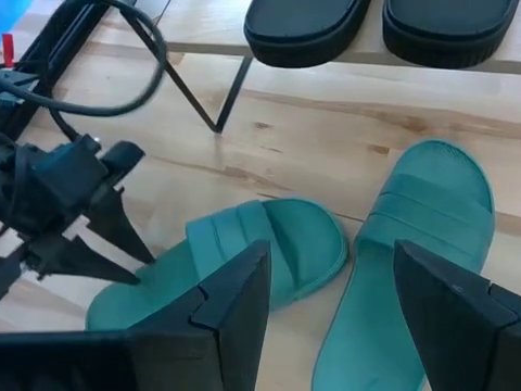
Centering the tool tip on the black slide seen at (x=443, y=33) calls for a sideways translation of 2.6 inches to the right.
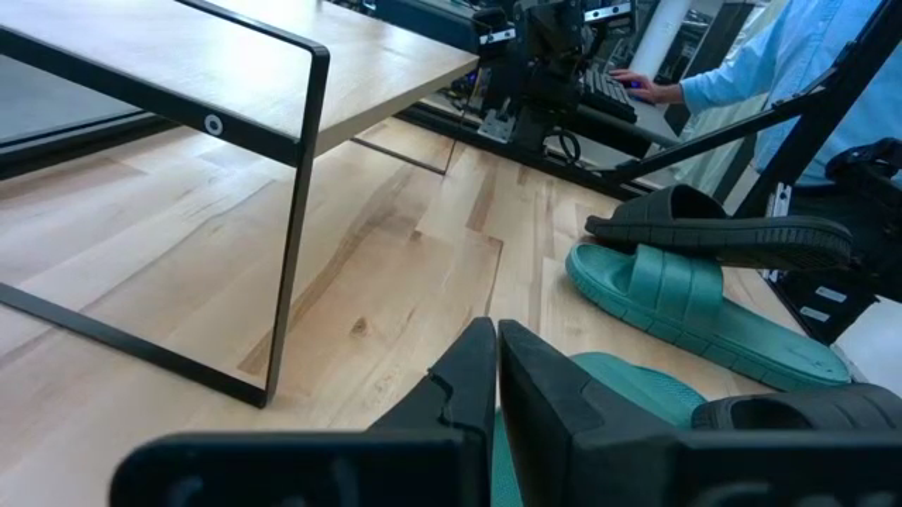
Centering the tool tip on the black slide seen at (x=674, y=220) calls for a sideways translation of 7.9 inches to the right.
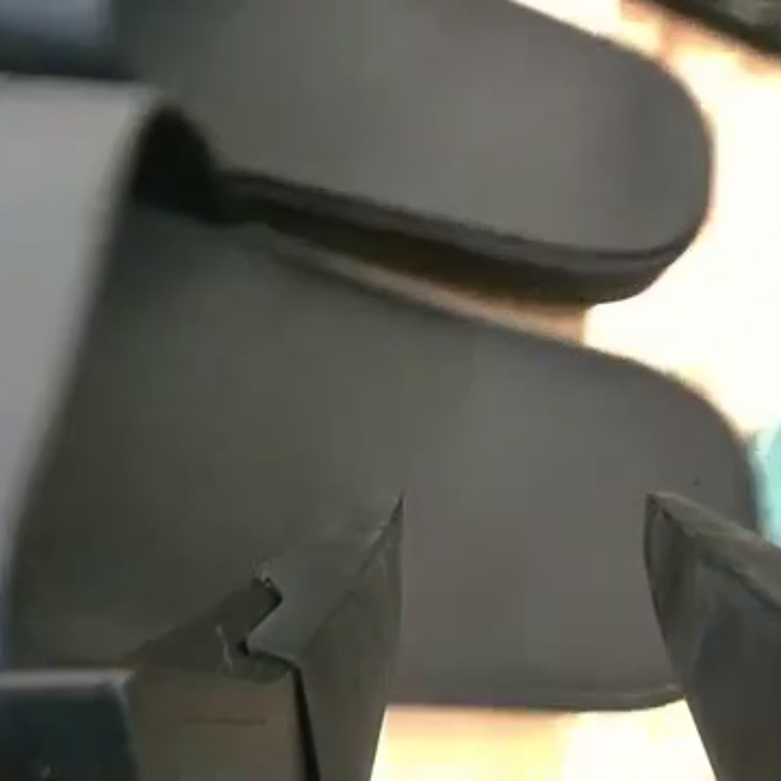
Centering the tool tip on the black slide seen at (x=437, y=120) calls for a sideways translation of 0.6 inches to the left.
